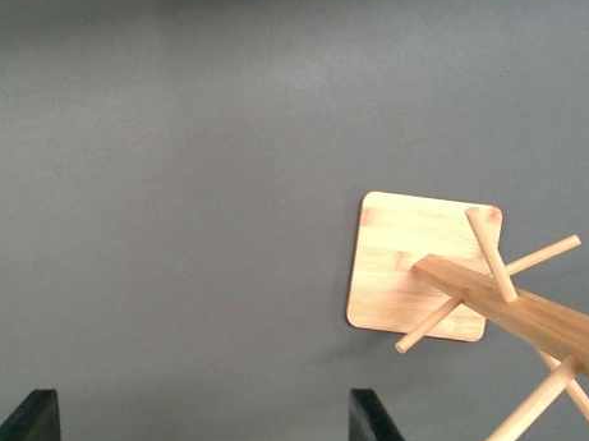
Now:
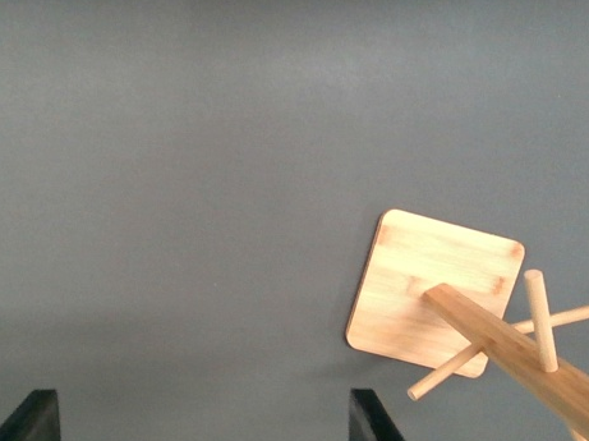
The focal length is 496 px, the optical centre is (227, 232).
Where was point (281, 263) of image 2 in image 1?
[277, 256]
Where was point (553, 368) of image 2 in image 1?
[513, 297]
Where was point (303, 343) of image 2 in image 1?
[308, 328]
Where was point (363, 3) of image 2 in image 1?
[316, 13]
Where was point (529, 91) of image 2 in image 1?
[480, 67]
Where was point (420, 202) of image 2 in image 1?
[397, 182]
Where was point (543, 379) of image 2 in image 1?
[507, 309]
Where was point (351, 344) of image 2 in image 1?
[353, 323]
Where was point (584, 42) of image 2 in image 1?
[522, 17]
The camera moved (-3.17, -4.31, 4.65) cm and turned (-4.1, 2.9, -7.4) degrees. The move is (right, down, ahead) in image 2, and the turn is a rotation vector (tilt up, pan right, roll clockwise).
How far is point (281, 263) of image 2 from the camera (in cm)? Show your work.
Same point in image 1: (277, 256)
Lens distortion: small
Without the rotation = (277, 256) rotated by (4.1, -2.9, 7.4) degrees = (251, 225)
Parallax in y = 225 - 263 = -38 px
Pixels from centre = 225 - 232 = -7 px
Depth = (focal length · move down - pixels from centre · move ahead) / parallax = (496 · (-4.31) - (-7) · 4.65) / (-38) = (-2137.76 - (-32.55)) / (-38) = -2105.21 / (-38) = 55.4 cm
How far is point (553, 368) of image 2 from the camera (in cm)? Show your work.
Same point in image 1: (513, 297)
Lens distortion: small
Without the rotation = (513, 297) rotated by (4.1, -2.9, 7.4) degrees = (470, 293)
Parallax in x = 470 - 553 = -83 px
Pixels from centre = 470 - 227 = 243 px
Depth = (focal length · move right - pixels from centre · move ahead) / parallax = (496 · (-3.17) - 243 · 4.65) / (-83) = (-1572.32 - 1129.95) / (-83) = -2702.27 / (-83) = 32.6 cm
